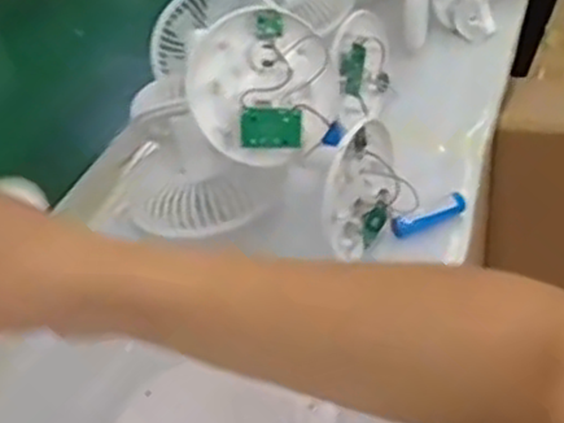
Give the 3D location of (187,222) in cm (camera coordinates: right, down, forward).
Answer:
(-6.9, 0.8, 66.6)

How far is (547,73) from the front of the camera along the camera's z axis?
1.04m

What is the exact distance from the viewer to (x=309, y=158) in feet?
2.08

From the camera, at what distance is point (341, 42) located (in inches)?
29.01

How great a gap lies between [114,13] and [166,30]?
0.93 m

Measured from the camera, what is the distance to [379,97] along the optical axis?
30.87 inches

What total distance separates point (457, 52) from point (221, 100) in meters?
0.41

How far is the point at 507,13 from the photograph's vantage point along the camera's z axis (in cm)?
95.9

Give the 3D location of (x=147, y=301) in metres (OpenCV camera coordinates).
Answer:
(-0.062, 0.043, 0.414)

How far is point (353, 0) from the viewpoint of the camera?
91.9 cm

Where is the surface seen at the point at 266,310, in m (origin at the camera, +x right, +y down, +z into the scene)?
(-0.005, 0.048, 0.411)

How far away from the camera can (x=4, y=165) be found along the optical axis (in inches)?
46.75

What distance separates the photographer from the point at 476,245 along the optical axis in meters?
0.92

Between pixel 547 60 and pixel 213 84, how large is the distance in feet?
2.12

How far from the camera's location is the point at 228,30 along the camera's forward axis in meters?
0.59
